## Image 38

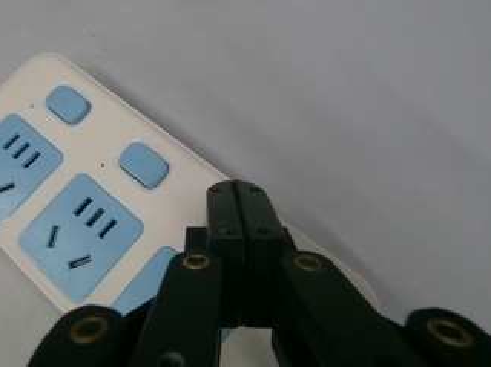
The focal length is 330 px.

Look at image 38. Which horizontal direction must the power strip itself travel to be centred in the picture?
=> right
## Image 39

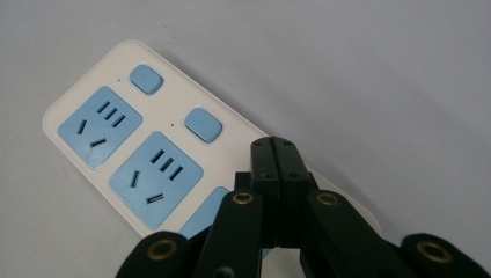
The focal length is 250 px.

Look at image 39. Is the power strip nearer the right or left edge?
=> left
